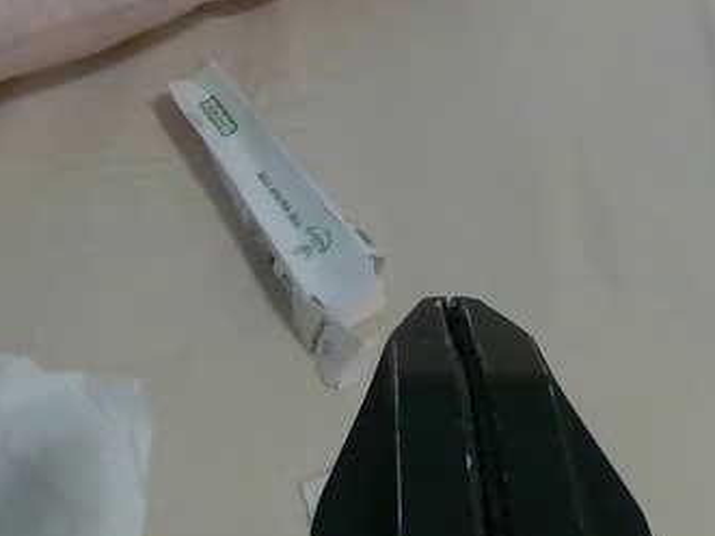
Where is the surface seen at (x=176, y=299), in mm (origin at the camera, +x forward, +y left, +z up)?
(369, 76, -13)

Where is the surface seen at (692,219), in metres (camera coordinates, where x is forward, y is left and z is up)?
(0.460, -0.180, 0.026)

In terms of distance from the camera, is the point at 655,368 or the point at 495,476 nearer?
the point at 495,476

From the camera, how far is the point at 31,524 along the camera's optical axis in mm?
319

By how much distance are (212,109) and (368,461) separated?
33.0cm

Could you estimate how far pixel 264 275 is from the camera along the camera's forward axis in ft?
1.25

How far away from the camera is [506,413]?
0.08 meters

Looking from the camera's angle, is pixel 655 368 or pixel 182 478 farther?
pixel 655 368

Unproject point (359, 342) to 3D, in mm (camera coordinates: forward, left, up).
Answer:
(345, -1, -29)

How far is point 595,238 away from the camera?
0.43 meters

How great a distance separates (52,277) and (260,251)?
8.7 cm

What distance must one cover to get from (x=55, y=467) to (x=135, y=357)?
5.1 cm

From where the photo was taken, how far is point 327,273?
354 mm

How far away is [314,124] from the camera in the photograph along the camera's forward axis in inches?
16.62

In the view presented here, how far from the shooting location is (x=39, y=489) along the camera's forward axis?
1.065 ft

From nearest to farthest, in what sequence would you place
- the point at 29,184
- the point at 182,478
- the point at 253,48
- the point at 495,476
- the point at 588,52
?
the point at 495,476, the point at 182,478, the point at 29,184, the point at 253,48, the point at 588,52

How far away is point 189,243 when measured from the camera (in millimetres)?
383

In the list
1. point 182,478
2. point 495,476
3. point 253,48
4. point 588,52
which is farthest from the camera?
point 588,52

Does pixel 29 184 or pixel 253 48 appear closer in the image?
pixel 29 184

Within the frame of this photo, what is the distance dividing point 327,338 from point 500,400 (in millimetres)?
272

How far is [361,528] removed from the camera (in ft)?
0.24

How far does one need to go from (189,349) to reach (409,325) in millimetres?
272

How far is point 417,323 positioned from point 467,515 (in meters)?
0.03
